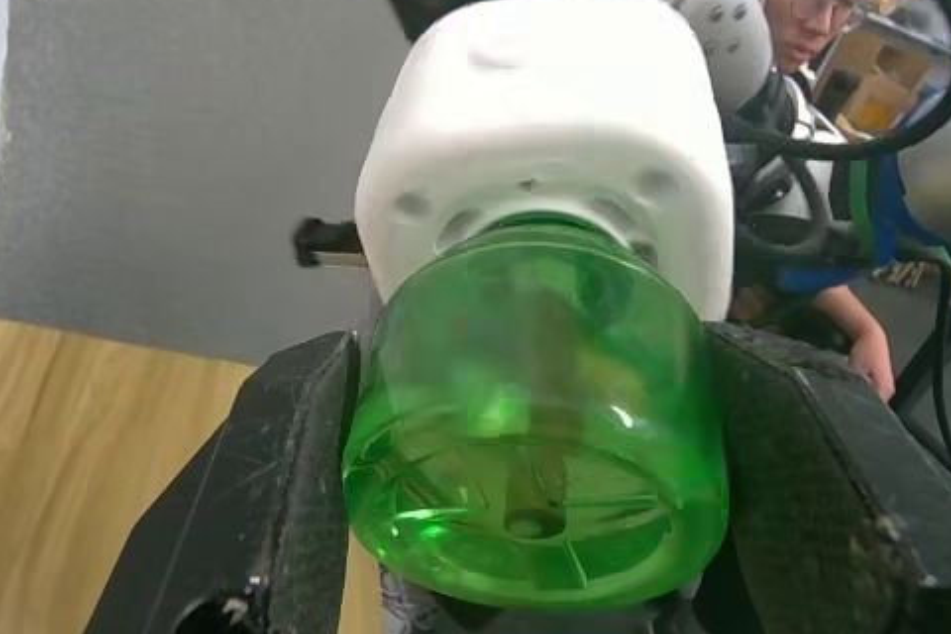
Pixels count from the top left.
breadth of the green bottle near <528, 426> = 4.1 centimeters
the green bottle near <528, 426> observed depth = 7.7 centimeters
